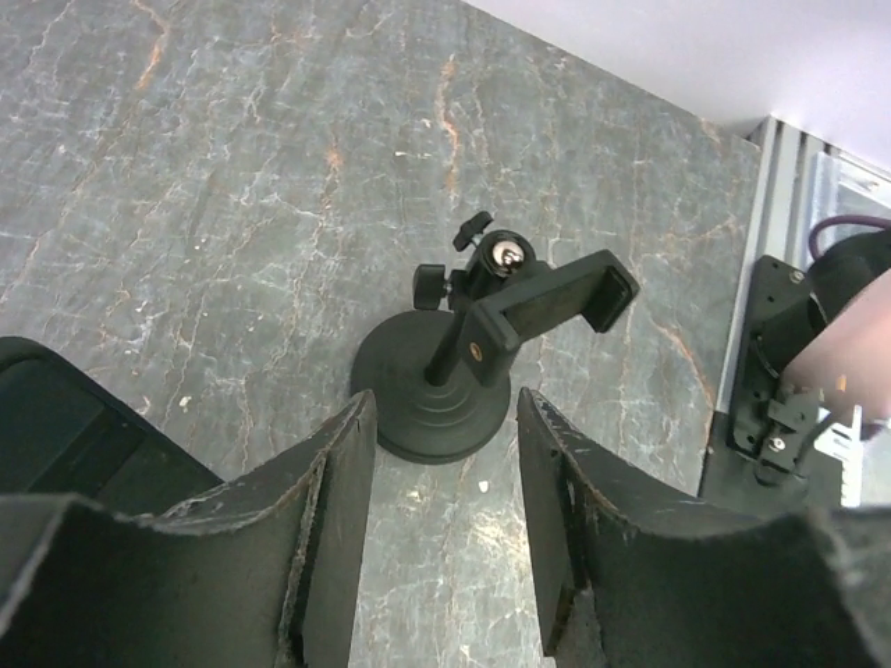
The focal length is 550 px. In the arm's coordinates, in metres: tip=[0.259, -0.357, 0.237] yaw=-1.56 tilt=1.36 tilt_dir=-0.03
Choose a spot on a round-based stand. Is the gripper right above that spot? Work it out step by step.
Round-based stand: pixel (428, 425)
Spot straight below the gripper: (390, 525)
Error right in the image ≈ 0.021 m
Error up in the image ≈ 0.061 m
Image right, in the arm's axes = (cos(yaw), sin(yaw)) = (cos(-1.56), sin(-1.56)) = (0.011, -1.000)
Image up, in the arm's axes = (-sin(yaw), cos(yaw)) = (1.000, 0.011)
Move = error right · image right + error up · image up = 0.021 · (0.011, -1.000) + 0.061 · (1.000, 0.011) = (0.061, -0.020) m
Goal = tip + move = (0.259, -0.357) + (0.061, -0.020) = (0.320, -0.377) m
Length of the move = √(0.061² + (-0.020)²) = 0.064 m
Lined up (within 0.02 m)? 0.064 ≥ 0.02, so no
